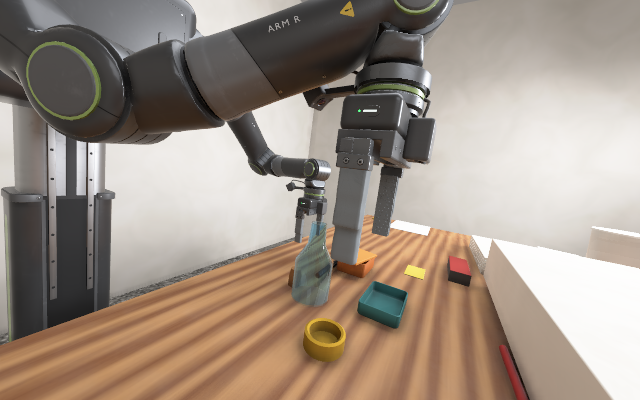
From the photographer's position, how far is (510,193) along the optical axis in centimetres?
234.3

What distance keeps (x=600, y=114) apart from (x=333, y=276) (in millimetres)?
2945

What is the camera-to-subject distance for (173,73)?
188mm

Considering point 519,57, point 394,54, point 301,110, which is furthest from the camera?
point 301,110

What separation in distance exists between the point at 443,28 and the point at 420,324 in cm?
320.5

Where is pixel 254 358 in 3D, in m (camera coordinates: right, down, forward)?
(-0.102, 0.246, 0.356)

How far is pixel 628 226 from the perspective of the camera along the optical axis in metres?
1.976

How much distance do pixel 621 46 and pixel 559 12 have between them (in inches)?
22.65

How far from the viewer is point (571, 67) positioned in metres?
2.093

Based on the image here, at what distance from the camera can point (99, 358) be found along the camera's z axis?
32.3 cm

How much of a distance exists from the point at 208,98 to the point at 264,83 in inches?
2.00

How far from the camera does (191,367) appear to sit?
12.90 inches

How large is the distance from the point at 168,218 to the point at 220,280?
1570 mm

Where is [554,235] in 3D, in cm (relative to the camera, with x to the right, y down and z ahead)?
(224.7, 34.0, 220.2)

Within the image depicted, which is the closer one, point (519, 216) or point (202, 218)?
point (202, 218)

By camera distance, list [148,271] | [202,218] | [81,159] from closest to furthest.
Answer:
1. [81,159]
2. [148,271]
3. [202,218]

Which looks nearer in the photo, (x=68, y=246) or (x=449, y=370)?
(x=449, y=370)

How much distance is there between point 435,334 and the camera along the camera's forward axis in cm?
47.1

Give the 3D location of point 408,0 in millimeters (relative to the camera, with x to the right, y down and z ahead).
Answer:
(68, -153, 176)

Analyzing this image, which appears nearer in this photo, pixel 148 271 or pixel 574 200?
pixel 148 271

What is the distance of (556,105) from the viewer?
2152 mm

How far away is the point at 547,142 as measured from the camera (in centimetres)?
219.4

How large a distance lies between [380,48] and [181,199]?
6.794 feet
